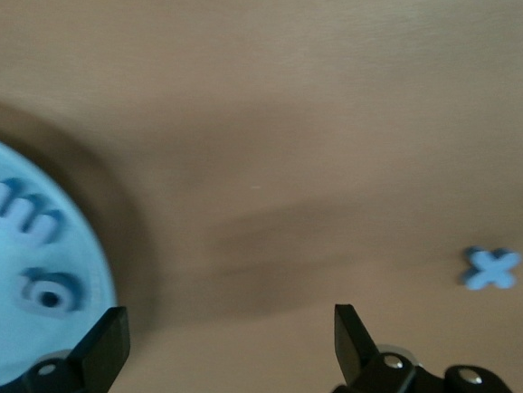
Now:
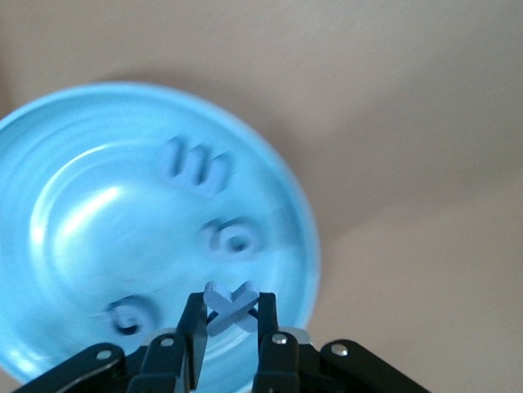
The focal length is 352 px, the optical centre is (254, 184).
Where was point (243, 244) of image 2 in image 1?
[56, 302]
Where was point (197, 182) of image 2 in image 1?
[22, 230]
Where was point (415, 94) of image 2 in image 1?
[268, 214]
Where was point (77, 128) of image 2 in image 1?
out of view
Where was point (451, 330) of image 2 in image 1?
out of view
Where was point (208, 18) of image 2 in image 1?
[80, 75]
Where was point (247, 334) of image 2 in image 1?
hidden
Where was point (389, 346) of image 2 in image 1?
out of view
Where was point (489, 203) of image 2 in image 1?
[315, 332]
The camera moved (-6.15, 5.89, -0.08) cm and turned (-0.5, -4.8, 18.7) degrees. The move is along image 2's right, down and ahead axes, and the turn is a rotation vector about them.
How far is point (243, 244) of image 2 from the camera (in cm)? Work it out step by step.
Same point in image 1: (56, 302)
Lens distortion: small
Corrected for the turn = (56, 302) rotated by (0.5, 4.8, -18.7) degrees = (138, 345)
Shift in x = 138 - 243 = -105 px
Pixels from centre = 138 - 254 = -116 px
Depth = (focal length × move right - pixels from centre × move ahead) / shift = (352 × (-6.15) - (-116) × (-0.08)) / (-105) = (-2164.8 - 9.28) / (-105) = -2174.08 / (-105) = 20.7 cm
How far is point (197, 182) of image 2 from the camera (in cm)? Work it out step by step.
Same point in image 1: (22, 230)
Lens distortion: small
Corrected for the turn = (22, 230) rotated by (0.5, 4.8, -18.7) degrees = (87, 289)
Shift in x = 87 - 197 = -110 px
Pixels from centre = 87 - 254 = -167 px
Depth = (focal length × move right - pixels from centre × move ahead) / shift = (352 × (-6.15) - (-167) × (-0.08)) / (-110) = (-2164.8 - 13.36) / (-110) = -2178.16 / (-110) = 19.8 cm
